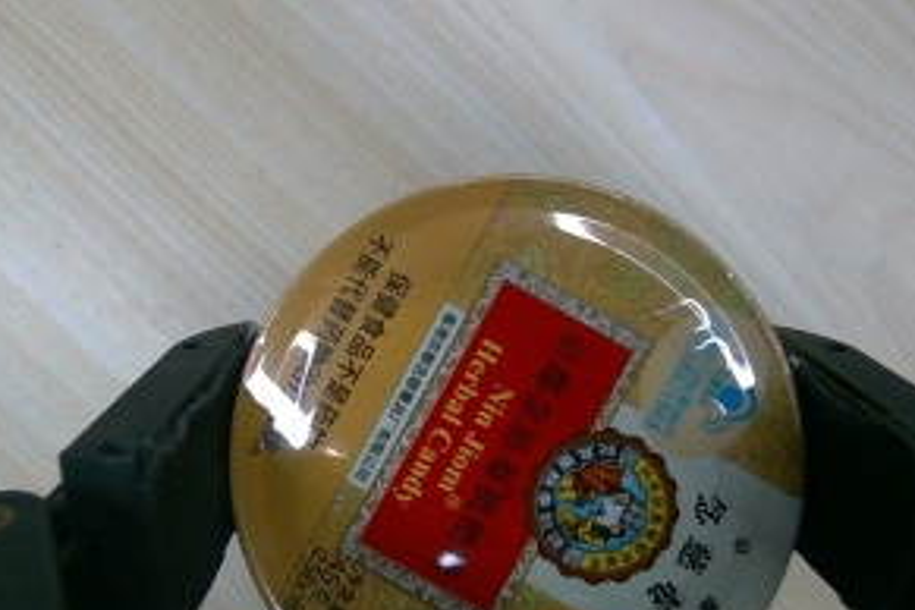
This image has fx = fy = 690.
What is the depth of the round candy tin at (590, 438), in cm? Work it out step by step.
Actual size ≈ 6.1 cm
Edge pixels: (234, 438), (800, 438)
Size in the image = 800 - 234 = 566 px
Depth = focal length * actual size / size in the image = 690 * 6.1 / 566 = 7.4 cm
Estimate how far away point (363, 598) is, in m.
0.07
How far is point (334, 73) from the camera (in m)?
0.15
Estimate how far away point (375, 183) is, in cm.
15.3
